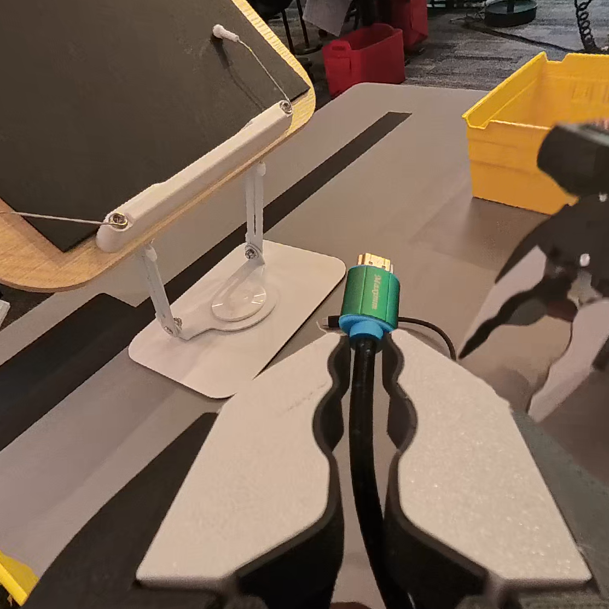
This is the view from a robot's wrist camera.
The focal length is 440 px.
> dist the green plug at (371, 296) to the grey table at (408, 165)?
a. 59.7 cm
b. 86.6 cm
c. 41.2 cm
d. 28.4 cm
a.
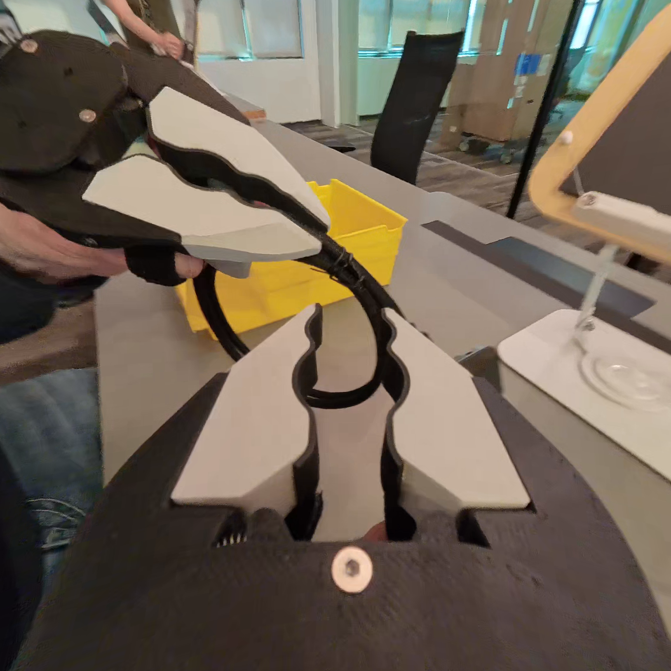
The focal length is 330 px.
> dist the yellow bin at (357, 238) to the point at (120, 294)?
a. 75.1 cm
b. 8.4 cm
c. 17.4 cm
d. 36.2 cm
d.
